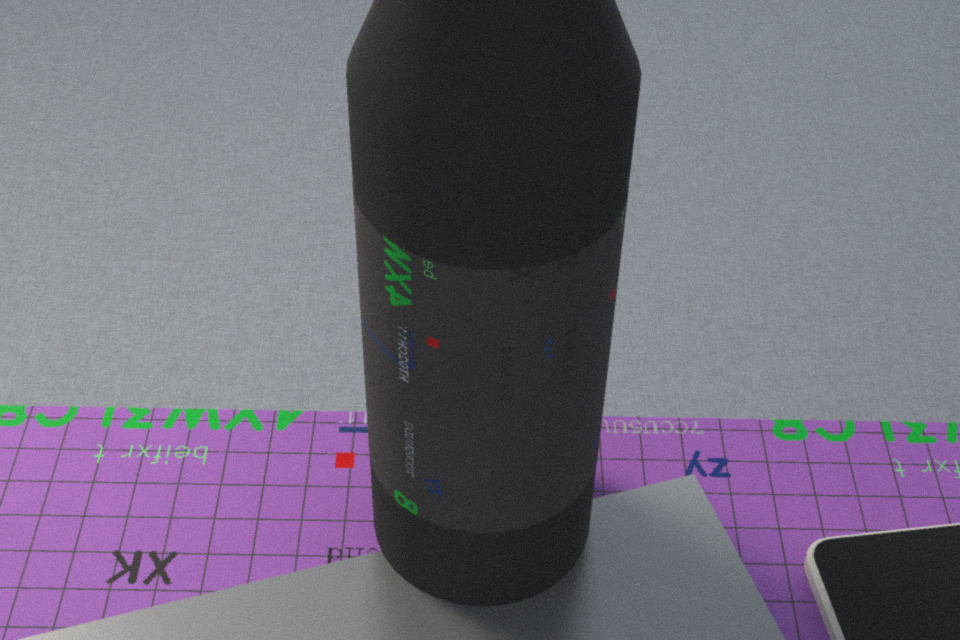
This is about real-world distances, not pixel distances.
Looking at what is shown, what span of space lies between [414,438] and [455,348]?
0.045 metres

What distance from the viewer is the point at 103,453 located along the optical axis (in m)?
0.501

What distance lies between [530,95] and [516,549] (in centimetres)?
17.0

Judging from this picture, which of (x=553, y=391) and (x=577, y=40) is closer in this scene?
(x=577, y=40)

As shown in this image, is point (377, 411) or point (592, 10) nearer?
point (592, 10)

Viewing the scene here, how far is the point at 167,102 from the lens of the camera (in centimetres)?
226.4

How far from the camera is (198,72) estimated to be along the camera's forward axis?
2328 millimetres

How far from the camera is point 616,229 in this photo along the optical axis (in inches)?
14.53

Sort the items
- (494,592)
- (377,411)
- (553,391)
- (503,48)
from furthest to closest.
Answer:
1. (494,592)
2. (377,411)
3. (553,391)
4. (503,48)

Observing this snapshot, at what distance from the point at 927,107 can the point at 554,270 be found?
2091 mm

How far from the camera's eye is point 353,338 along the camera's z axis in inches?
73.77

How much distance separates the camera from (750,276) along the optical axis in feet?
6.488

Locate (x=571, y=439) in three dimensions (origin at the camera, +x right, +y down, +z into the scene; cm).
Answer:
(2.7, 3.6, 41.3)

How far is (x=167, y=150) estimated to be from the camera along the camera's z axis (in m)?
2.171

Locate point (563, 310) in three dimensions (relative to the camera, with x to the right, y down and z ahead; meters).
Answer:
(0.022, -0.003, 0.369)

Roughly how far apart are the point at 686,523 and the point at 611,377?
1.350m

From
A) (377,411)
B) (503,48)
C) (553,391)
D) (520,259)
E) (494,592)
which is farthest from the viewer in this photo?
(494,592)

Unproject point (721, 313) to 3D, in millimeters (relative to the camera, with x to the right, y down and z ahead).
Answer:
(338, -9, 1921)

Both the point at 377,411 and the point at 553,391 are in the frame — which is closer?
the point at 553,391

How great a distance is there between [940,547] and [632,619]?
0.358 feet

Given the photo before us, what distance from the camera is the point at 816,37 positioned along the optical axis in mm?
2437

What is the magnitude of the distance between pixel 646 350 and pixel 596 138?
154.7 centimetres

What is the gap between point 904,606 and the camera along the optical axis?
1.473ft
